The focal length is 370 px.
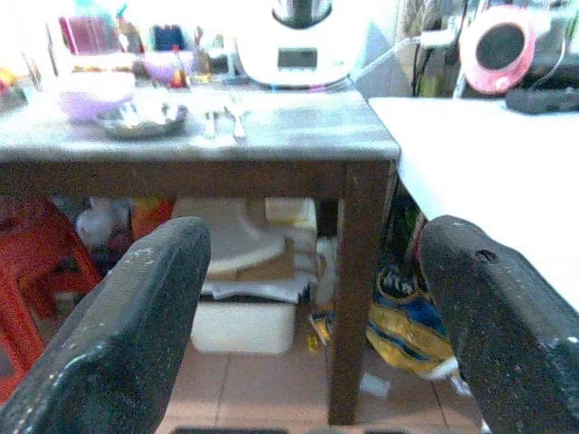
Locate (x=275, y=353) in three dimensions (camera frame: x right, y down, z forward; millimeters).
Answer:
(-44, 394, 1059)

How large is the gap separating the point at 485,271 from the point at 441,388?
41.16 inches

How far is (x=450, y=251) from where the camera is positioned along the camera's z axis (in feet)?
0.281

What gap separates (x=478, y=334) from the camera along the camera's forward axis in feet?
0.243

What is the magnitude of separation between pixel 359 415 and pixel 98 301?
0.978 m

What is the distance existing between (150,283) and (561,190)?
433mm

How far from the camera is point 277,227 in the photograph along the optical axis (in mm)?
1121

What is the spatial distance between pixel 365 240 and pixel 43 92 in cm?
78.2

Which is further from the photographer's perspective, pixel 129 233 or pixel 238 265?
pixel 129 233

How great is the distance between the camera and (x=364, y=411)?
901 mm

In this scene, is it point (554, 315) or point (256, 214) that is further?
point (256, 214)

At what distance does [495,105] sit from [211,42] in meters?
0.744

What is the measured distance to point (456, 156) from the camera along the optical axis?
45.9 centimetres

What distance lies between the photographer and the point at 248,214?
1.135 m

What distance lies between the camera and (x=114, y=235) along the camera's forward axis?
1.183 meters

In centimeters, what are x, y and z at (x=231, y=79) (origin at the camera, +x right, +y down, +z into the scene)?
(-15.4, -35.5, 95.2)

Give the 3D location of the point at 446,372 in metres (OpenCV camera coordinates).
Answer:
(0.326, 0.327, 0.766)

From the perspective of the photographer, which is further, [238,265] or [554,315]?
[238,265]

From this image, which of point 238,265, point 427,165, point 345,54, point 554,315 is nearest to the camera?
point 554,315

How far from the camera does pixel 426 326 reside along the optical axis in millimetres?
826

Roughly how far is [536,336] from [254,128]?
1.774ft

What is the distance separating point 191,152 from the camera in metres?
0.506

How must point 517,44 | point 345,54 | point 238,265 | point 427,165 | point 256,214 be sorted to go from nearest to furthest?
point 427,165 < point 517,44 < point 345,54 < point 238,265 < point 256,214
